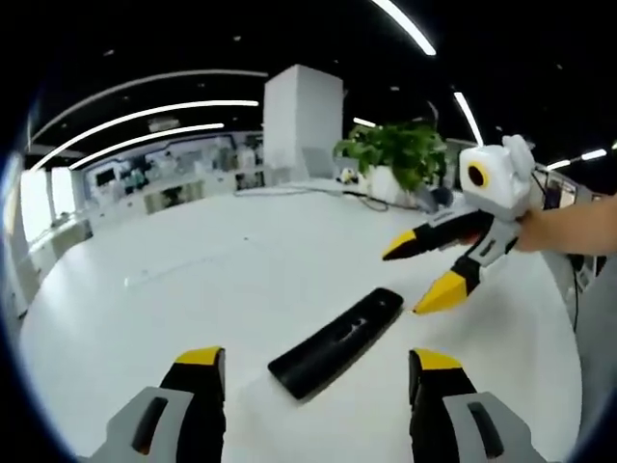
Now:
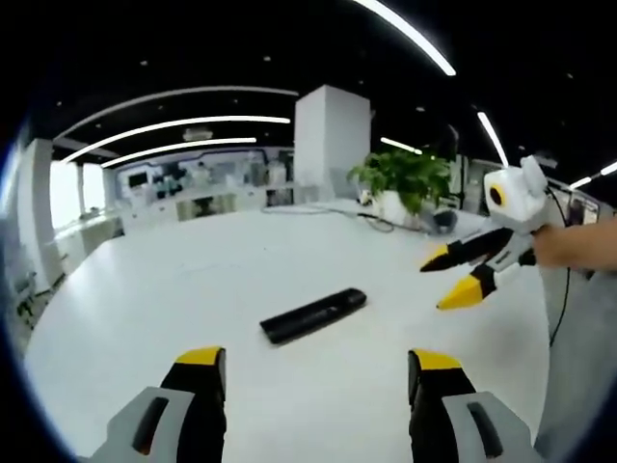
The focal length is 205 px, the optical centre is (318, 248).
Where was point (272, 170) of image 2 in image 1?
[240, 154]
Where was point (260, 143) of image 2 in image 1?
[228, 128]
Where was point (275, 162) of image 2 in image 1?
[243, 147]
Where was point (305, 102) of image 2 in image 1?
[274, 83]
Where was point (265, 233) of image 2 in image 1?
[243, 221]
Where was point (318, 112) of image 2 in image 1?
[289, 93]
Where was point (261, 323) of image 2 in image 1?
[270, 365]
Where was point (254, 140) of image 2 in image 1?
[222, 125]
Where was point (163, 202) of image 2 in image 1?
[131, 197]
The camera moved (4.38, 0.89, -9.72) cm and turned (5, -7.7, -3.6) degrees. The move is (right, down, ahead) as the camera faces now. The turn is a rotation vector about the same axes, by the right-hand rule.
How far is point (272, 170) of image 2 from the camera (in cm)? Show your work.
In image 1: (240, 154)
Lens distortion: too large to triangulate
Depth ≈ 358.8 cm
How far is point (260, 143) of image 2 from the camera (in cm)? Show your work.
In image 1: (228, 128)
Lens distortion: too large to triangulate
Depth ≈ 425.6 cm
